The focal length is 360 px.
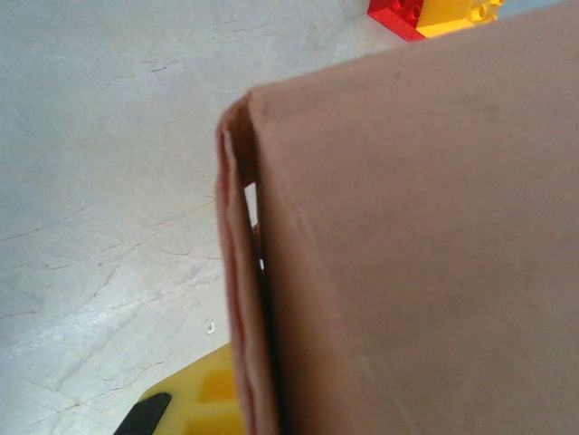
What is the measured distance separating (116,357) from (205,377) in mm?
179

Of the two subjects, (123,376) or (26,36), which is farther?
(123,376)

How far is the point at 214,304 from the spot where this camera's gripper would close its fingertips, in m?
0.162

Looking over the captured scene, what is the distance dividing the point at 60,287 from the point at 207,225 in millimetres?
87

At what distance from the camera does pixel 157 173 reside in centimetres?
20.1

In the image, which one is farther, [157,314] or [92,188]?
[157,314]

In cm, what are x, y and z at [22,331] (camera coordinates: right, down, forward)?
(-13.7, 5.9, 18.4)

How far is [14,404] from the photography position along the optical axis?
19.1 centimetres

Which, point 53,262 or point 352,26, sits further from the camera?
point 352,26

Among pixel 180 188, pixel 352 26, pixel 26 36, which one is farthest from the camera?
pixel 352 26

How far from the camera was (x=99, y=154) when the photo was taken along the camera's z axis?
0.597 feet

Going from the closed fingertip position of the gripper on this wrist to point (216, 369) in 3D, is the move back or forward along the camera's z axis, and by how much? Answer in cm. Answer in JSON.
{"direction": "back", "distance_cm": 2.1}

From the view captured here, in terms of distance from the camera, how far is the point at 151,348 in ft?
0.746

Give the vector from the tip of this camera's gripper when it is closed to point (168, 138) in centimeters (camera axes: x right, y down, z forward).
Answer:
(-6.6, -8.0, 10.6)

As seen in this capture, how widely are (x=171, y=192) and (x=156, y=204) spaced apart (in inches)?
0.42

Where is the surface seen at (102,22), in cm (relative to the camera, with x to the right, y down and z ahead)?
(-8.7, -9.4, 16.8)

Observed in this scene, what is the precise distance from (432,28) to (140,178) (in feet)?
0.721

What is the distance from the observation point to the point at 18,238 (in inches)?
6.78

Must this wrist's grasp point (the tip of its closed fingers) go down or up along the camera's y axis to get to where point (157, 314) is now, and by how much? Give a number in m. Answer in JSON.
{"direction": "down", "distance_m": 0.025}

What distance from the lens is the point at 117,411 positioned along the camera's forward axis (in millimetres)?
225

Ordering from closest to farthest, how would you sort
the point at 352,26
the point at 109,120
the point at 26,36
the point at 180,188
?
the point at 26,36, the point at 109,120, the point at 180,188, the point at 352,26

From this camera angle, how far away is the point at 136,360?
22.3cm

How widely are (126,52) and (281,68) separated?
9.3 centimetres

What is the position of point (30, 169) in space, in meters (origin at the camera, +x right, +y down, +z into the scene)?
(-0.121, -0.024, 0.167)

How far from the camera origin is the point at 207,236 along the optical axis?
22.8 centimetres

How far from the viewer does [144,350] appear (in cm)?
22.5
